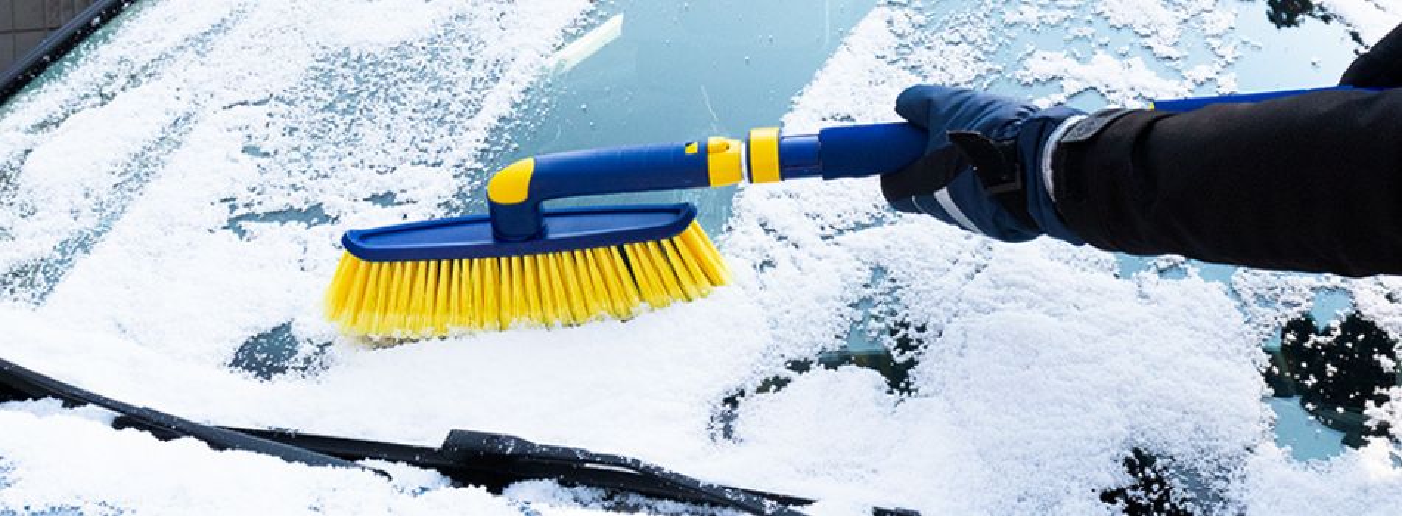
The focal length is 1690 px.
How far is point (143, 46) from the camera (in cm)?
127.2
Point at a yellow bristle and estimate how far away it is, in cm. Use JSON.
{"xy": [521, 288], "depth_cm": 107.3}
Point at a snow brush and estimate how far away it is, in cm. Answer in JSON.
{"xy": [599, 242], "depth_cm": 107.8}
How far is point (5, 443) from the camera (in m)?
0.82
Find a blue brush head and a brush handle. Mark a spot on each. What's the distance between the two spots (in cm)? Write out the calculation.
Blue brush head: at (548, 239), depth ≈ 107.7 cm
Brush handle: at (723, 162), depth ≈ 102.9 cm
Gap across the image ≈ 12.1 cm
Depth gap = 107.7 − 102.9 = 4.8 cm
Total distance = √(gap across the image² + depth gap²) = √(12.1² + 4.8²) = 13.0 cm
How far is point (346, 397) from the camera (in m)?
1.01
